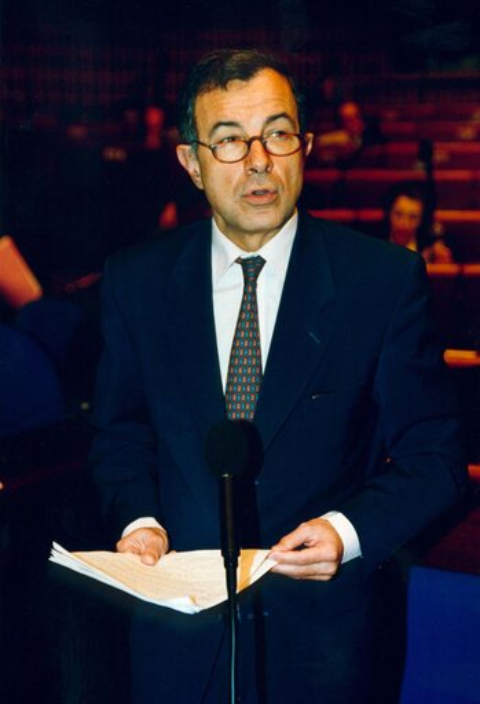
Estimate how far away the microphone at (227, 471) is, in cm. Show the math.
Opposite edges: (230, 420), (226, 569)
Actual span parallel to the image plane ≈ 16.3 cm
Span in pixels = √((230 - 226)² + (569 - 420)²) = 149 px
Focal length ≈ 880 px
Depth = focal length × actual span / span in pixels = 880 × 16.3 / 149 = 96.3 cm
